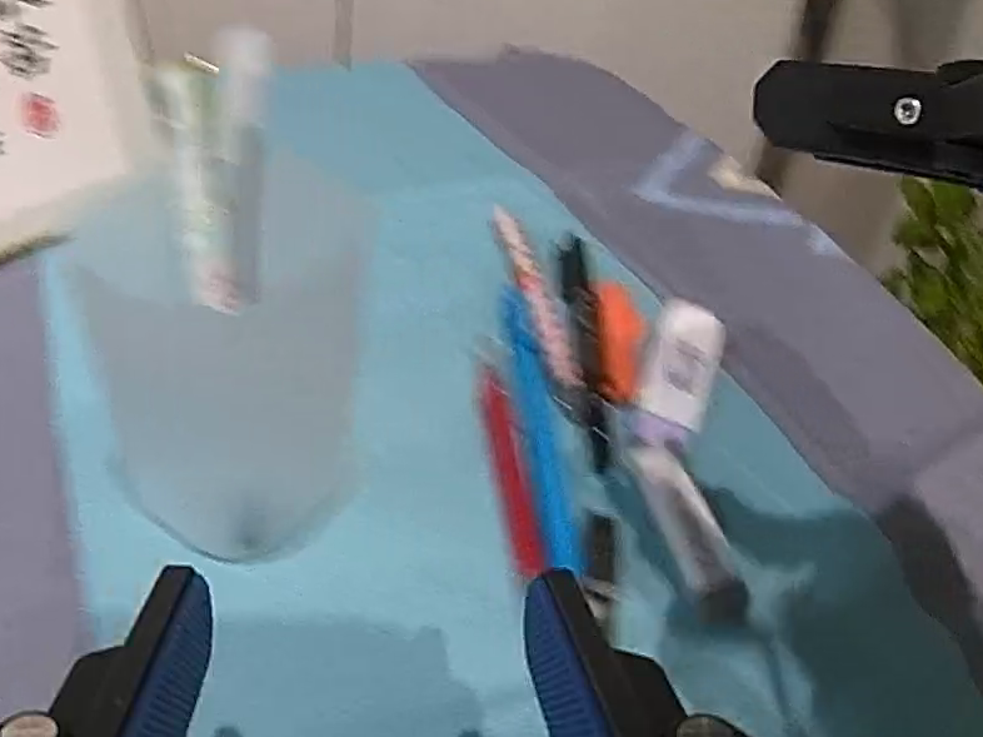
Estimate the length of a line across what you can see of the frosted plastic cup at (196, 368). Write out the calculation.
Actual size ≈ 6.5 cm
Endpoints: (106, 388), (359, 333)
Size in pixels = √((359 − 106)² + (388 − 333)²) = 259 px
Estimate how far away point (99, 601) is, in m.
0.206
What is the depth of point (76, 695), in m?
0.083
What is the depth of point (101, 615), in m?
0.202
